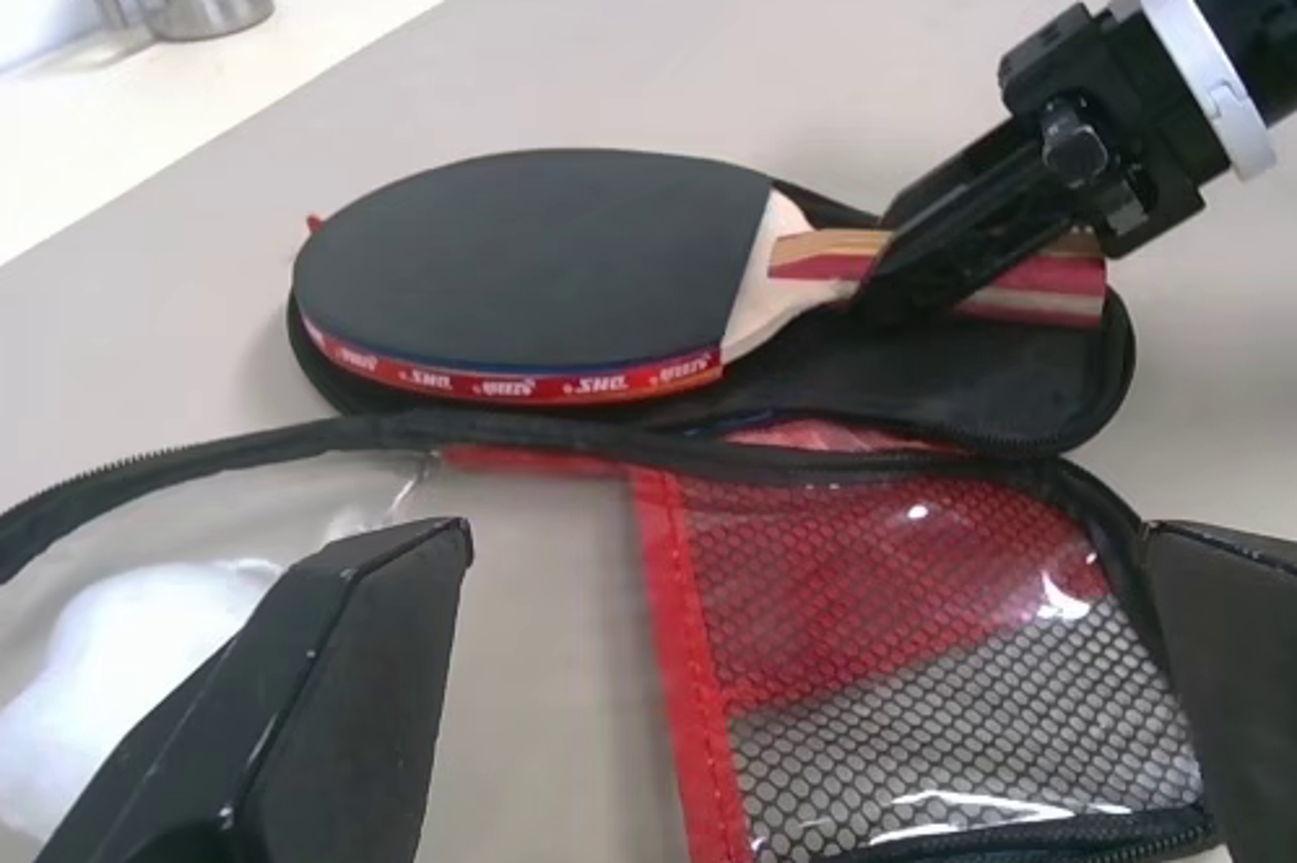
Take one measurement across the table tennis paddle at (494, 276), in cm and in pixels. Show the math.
Actual size: about 17.9 cm
Edges: (295, 276), (861, 276)
Size in the image = 861 - 295 = 566 px
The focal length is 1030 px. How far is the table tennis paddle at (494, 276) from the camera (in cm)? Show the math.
Distance = focal length * actual size / size in the image = 1030 * 17.9 / 566 = 32.6 cm
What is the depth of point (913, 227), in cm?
28.7
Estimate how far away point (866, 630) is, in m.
0.227
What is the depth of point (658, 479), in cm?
25.9
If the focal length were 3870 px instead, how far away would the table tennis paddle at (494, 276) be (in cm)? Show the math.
Distance = focal length * actual size / size in the image = 3870 * 17.9 / 566 = 122.4 cm
